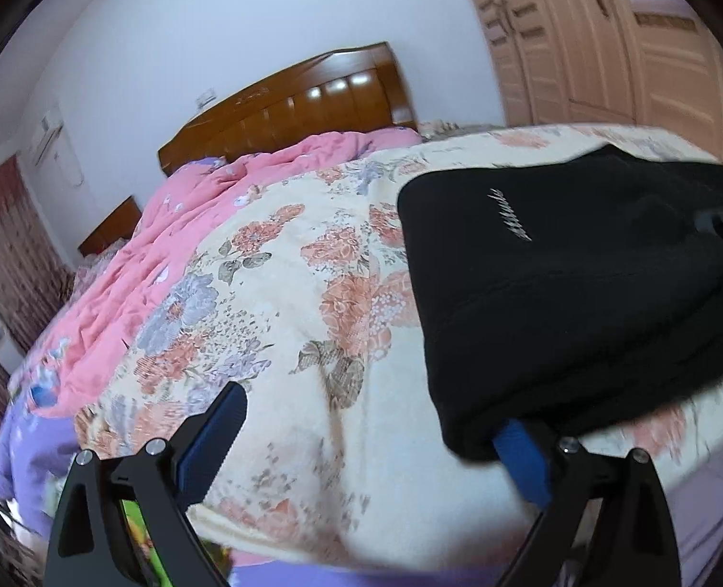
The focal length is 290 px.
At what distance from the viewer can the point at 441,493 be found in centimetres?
10.6

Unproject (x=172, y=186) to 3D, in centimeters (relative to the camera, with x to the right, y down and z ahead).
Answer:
(-110.6, -63.6, 137.6)

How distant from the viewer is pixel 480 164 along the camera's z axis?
1.177 feet

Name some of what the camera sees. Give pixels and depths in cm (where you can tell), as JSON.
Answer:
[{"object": "floral bed", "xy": [278, 334], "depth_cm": 21.7}, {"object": "black pants", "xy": [578, 286]}]

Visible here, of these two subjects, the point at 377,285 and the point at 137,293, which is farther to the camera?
the point at 137,293

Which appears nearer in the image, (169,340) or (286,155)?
(169,340)

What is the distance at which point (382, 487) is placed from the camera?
118 mm

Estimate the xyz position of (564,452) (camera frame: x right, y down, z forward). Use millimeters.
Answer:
(58, 44, 59)

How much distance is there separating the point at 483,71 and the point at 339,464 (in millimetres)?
1977

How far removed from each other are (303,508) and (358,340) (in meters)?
0.12

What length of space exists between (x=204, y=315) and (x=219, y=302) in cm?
2.2

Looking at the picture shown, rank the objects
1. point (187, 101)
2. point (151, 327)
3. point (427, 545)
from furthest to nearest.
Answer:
point (187, 101) → point (151, 327) → point (427, 545)

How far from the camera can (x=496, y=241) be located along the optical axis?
6.11 inches

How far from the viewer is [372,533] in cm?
10.3

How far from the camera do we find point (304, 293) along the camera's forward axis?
0.25m

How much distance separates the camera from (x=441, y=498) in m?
0.10

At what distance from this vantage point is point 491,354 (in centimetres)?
9.9

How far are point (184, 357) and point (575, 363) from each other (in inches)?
11.44
